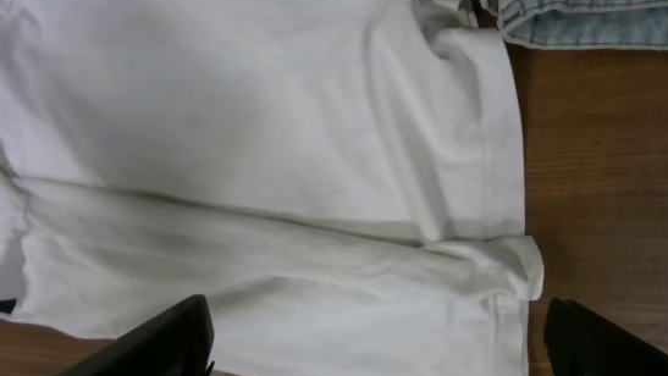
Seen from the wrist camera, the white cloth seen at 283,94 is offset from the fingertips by 80 millimetres to the left.
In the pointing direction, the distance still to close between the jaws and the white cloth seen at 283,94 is 225 millimetres.
